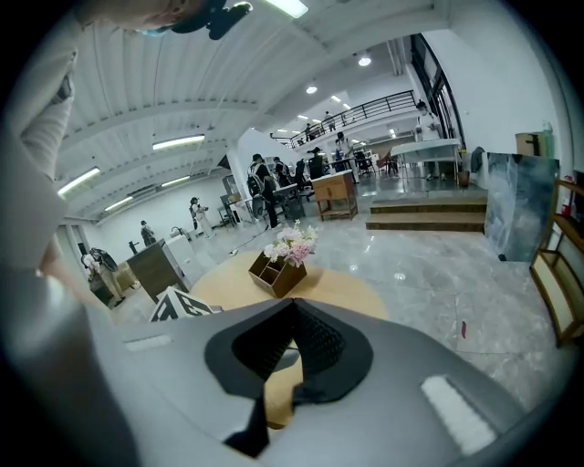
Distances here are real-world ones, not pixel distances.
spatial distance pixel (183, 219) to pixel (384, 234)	5.87 meters
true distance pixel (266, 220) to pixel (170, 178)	3.89 meters
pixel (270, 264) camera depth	0.53 meters
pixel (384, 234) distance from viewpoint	1.38 meters
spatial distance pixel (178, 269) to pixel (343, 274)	2.26 meters
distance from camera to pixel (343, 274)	0.47 meters
